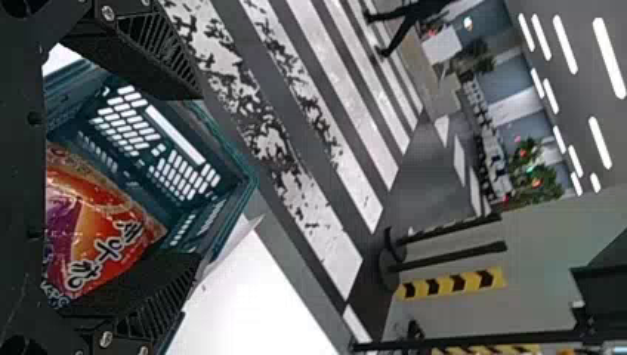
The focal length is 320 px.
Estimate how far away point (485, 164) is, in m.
9.361
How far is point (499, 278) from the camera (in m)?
2.186
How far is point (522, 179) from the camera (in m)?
9.303
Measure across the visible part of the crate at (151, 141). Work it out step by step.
Real span: about 20.4 cm
Edge pixels: (72, 65), (229, 229)
Apparent span = sqrt((229 - 72)^2 + (229 - 65)^2) = 227 px
